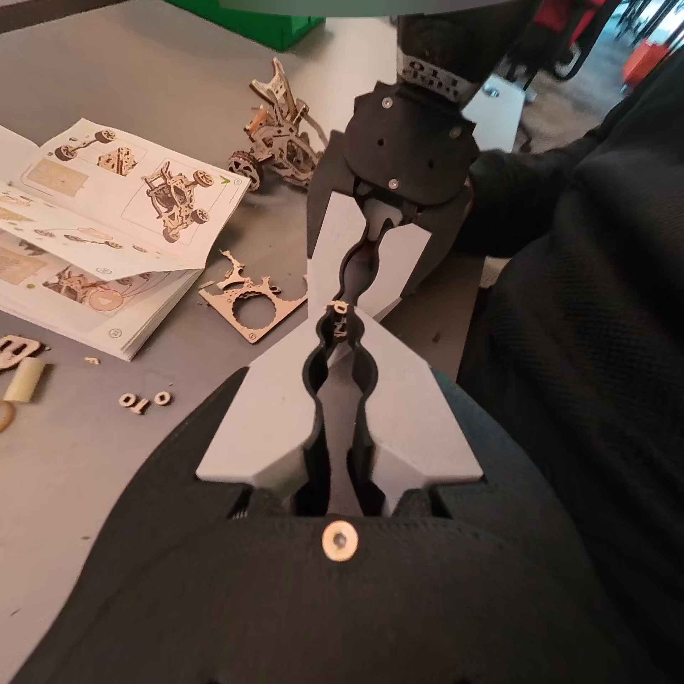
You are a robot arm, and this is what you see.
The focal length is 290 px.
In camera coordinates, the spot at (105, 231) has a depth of 20.9 centimeters.
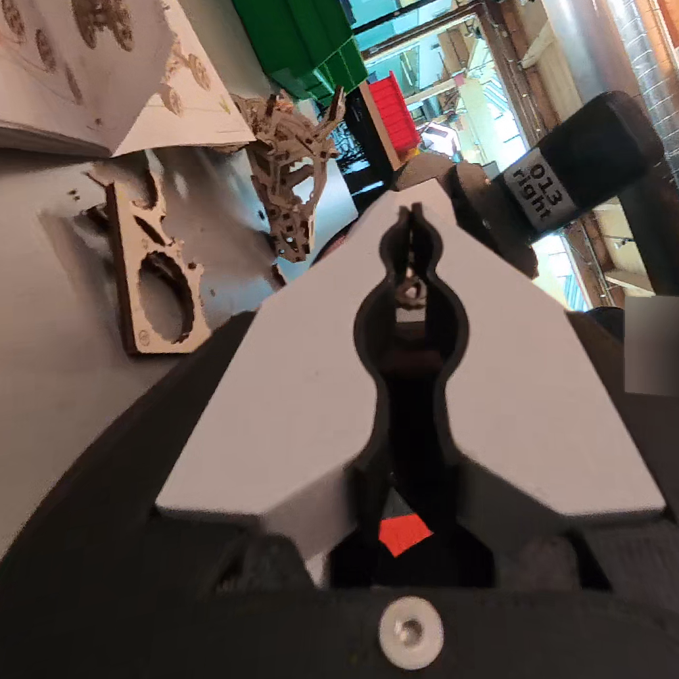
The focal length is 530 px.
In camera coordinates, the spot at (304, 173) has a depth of 32.7 centimeters.
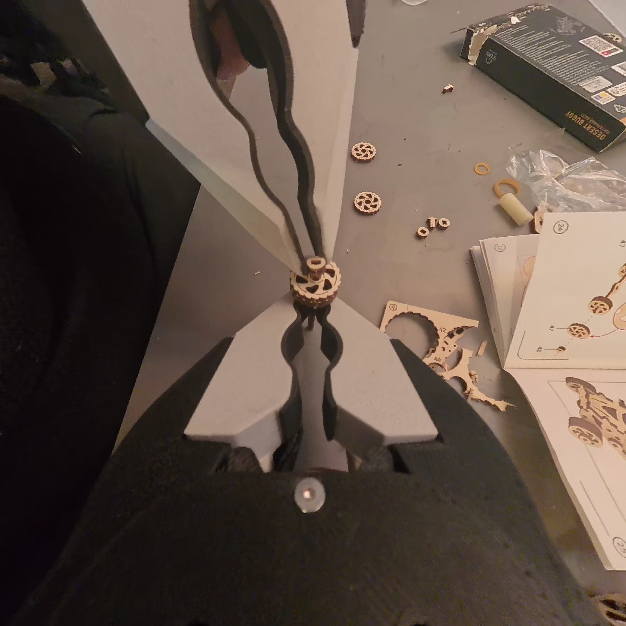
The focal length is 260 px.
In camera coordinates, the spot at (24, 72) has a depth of 105.2 centimeters.
